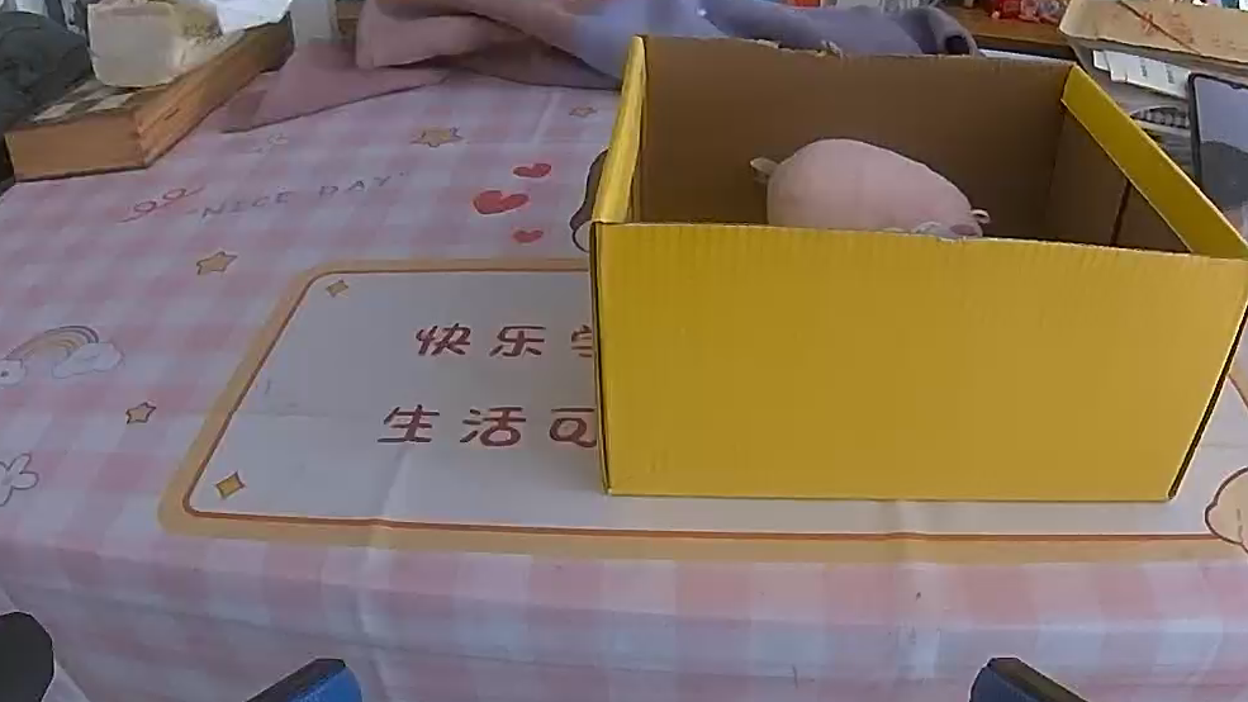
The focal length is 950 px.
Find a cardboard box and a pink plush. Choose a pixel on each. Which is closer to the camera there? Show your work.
Cardboard box: at (1042, 361), depth: about 31.9 cm
Pink plush: at (836, 179), depth: about 43.5 cm
Depths: 31.9 < 43.5
Closer to the camera: cardboard box
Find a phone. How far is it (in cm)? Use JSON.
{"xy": [1238, 122], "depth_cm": 54.1}
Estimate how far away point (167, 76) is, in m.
0.638
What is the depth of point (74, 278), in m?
0.515
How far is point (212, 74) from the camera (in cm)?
70.4
